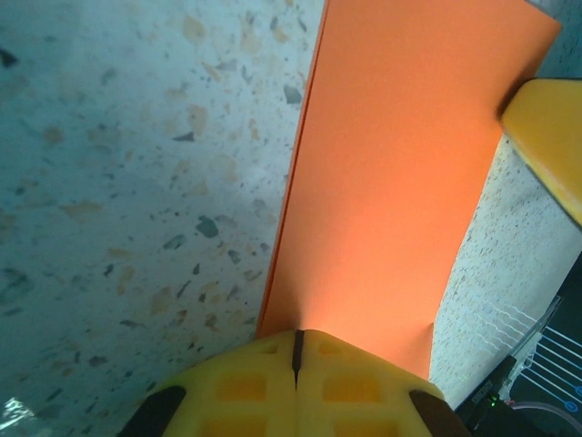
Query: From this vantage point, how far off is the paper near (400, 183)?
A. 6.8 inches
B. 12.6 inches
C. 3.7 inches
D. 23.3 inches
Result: C
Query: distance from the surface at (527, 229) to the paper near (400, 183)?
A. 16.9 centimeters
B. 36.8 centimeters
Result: A
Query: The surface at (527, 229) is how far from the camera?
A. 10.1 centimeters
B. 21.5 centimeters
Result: B
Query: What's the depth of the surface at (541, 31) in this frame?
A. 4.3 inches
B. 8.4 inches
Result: A
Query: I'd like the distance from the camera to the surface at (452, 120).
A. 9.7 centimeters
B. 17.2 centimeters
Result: A
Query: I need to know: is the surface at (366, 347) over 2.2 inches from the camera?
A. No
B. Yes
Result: B
